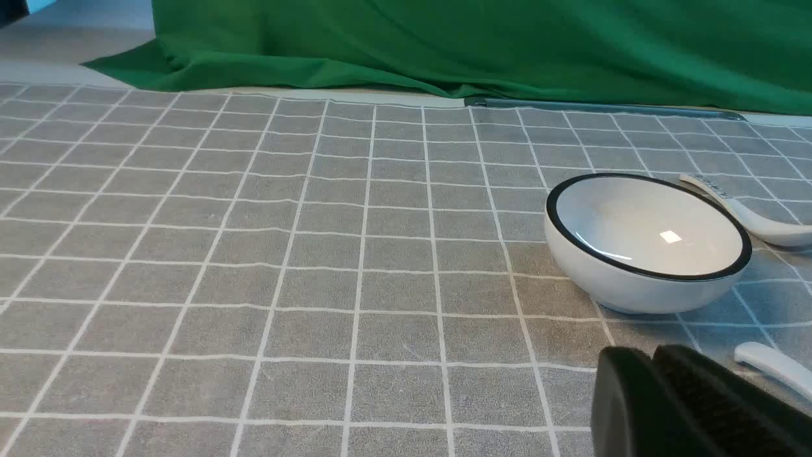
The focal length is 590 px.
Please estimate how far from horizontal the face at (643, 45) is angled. 69°.
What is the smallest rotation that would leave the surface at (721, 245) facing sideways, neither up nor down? 39°.
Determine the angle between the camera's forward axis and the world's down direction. 57°.
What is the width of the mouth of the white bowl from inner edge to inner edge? 10.4 centimeters.
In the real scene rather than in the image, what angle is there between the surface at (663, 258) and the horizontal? 31°.
